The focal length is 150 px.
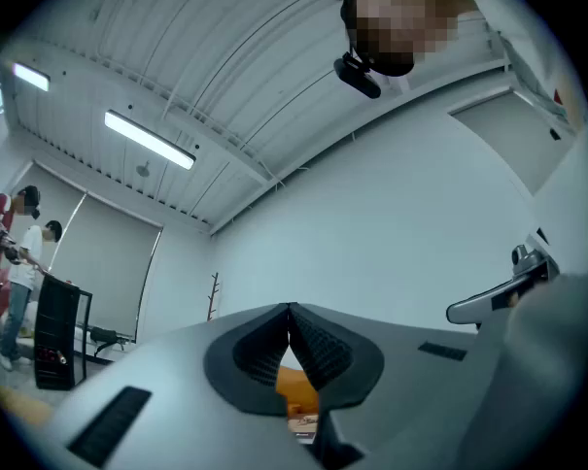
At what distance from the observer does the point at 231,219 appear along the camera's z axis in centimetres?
269.1

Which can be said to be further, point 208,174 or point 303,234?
point 208,174

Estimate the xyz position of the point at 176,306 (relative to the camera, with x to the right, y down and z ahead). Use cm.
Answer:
(-191.8, 119.8, 187.5)

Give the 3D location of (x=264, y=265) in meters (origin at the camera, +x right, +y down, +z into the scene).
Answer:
(-0.326, 0.347, 1.611)

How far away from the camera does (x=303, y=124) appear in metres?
1.416

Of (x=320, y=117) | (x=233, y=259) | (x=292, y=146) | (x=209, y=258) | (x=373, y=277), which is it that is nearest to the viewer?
(x=373, y=277)

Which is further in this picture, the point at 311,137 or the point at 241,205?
the point at 241,205

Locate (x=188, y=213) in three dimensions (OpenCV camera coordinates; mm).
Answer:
(-2161, -439, 2570)

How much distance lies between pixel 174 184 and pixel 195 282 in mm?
1745

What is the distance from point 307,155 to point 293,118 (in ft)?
1.474

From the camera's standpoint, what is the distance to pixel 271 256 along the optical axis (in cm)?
159.7

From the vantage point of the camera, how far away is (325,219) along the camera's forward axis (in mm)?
1328

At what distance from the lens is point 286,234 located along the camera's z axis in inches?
62.09

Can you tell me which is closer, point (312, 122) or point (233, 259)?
point (312, 122)

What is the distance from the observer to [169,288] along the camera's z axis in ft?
6.266

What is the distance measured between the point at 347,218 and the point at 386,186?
41.5 centimetres

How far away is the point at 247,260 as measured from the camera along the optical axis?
1.868 m

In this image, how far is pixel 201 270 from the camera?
2.475 metres

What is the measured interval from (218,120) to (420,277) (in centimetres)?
227.6

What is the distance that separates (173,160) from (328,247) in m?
1.867

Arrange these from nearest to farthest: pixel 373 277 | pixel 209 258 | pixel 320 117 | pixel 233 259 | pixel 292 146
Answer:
1. pixel 373 277
2. pixel 320 117
3. pixel 292 146
4. pixel 233 259
5. pixel 209 258

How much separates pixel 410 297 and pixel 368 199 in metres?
0.781

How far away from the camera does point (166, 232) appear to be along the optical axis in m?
2.210
